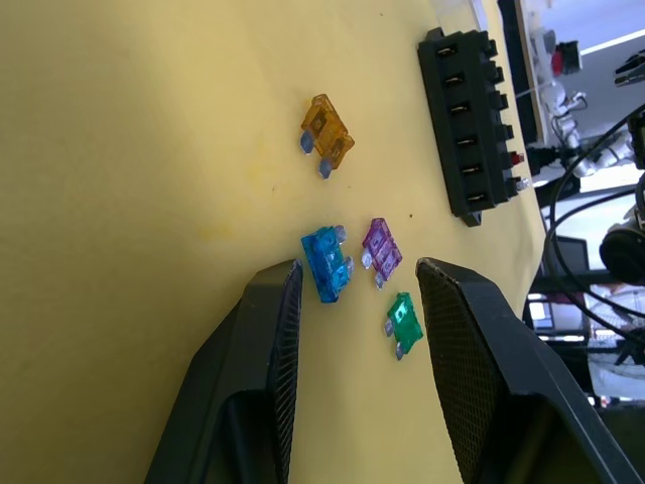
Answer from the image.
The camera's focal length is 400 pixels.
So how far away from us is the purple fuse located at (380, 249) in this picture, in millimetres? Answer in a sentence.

The distance from the camera to the purple fuse located at (380, 249) is 136 mm.

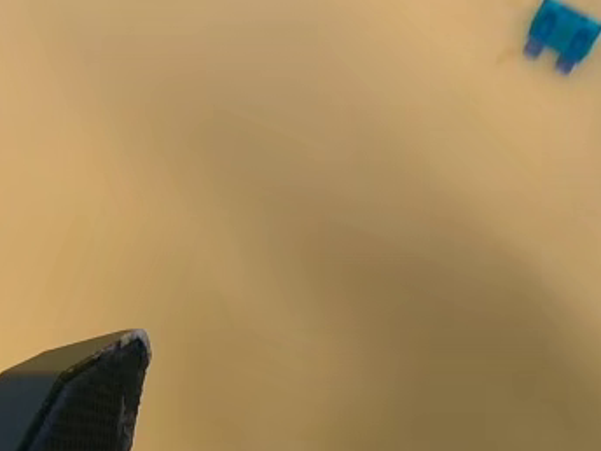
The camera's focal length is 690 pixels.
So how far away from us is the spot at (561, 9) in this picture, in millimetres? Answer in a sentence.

The distance from the camera to the spot at (561, 9) is 202 mm.

